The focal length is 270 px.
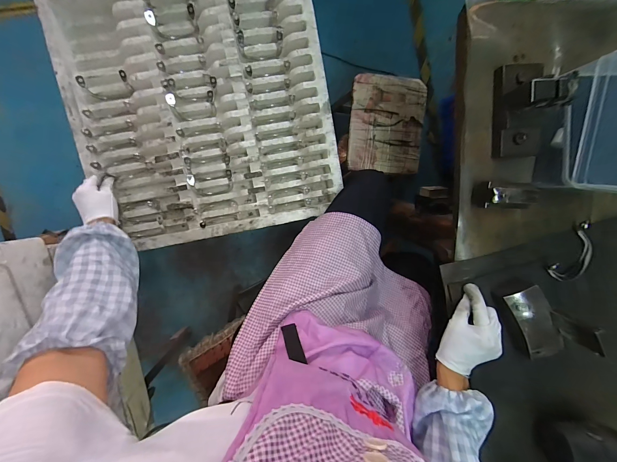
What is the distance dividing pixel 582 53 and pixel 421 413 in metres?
0.608

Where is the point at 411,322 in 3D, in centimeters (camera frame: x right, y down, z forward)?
(22.5, 20.0, 59.7)

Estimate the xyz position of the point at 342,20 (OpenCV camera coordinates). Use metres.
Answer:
(0.148, -0.910, 1.185)

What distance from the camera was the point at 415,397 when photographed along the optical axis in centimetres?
43.8

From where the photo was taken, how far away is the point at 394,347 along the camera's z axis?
21.35 inches

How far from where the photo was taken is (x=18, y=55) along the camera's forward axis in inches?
44.49

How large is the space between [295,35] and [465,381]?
744mm

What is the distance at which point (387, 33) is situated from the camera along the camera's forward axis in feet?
3.937

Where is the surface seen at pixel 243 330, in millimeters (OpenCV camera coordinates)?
(-114, 174, 478)

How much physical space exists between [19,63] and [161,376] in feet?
4.675

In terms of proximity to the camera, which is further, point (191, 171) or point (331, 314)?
point (191, 171)

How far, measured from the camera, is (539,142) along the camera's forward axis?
1.382ft

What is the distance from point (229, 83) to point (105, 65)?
0.278 metres

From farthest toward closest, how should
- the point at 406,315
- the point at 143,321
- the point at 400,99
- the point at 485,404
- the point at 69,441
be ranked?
the point at 143,321, the point at 400,99, the point at 406,315, the point at 485,404, the point at 69,441

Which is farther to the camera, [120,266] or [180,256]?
[180,256]

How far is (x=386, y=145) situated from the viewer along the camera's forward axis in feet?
2.682

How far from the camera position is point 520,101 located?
37.0 cm

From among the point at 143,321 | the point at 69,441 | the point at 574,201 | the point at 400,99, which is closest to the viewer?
the point at 69,441

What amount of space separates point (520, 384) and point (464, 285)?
222 mm

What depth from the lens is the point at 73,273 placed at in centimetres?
41.7

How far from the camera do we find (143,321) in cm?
116.4

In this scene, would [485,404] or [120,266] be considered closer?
[485,404]

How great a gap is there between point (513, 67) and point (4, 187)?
1729 mm
